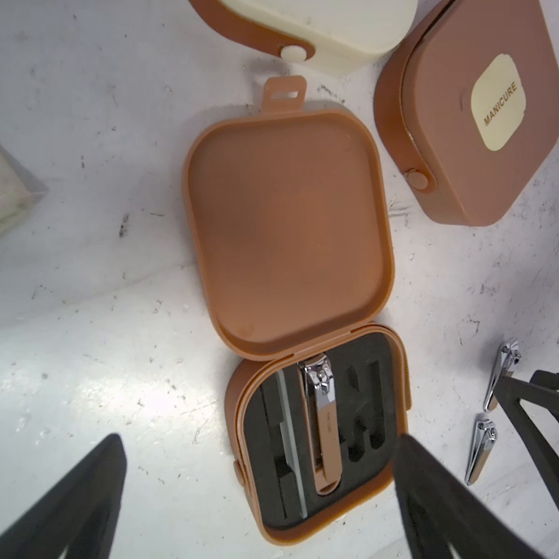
For the fingers to line up with the open brown case located at (287,230), the hand should shift 1.2 centimeters to the right.
Along where the gripper points, the separation between its tips and the open brown case located at (287,230) is 9.2 centimeters.
To line the gripper up with the open brown case located at (287,230) in its own frame, it must move 3.4 centimeters up.
